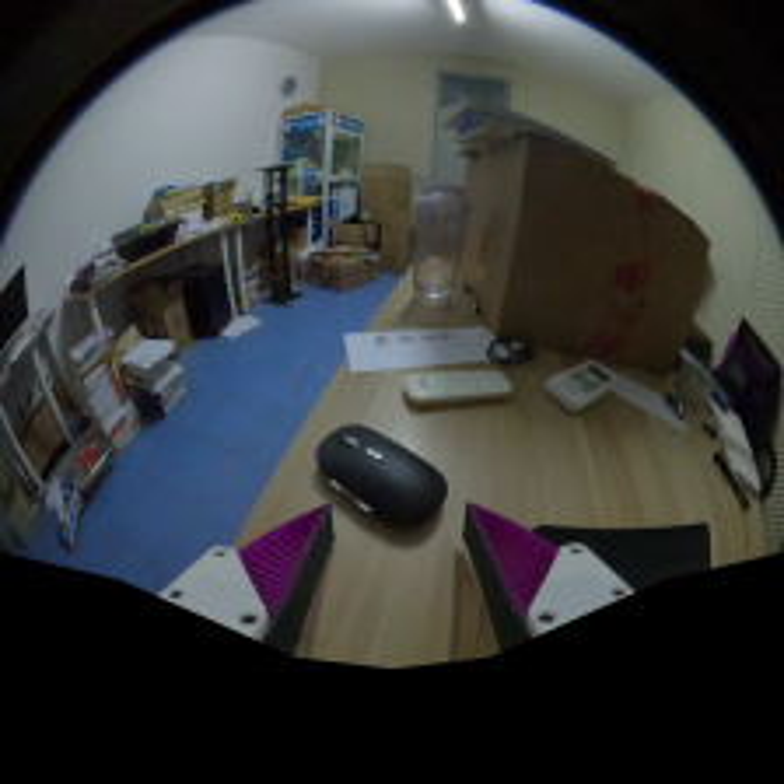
the dark mouse grip opening = 54 millimetres
distance between the dark mouse seen at (379,474) and the blue floor aisle seen at (190,484) = 1124 millimetres
the blue floor aisle or the dark mouse farther away = The blue floor aisle
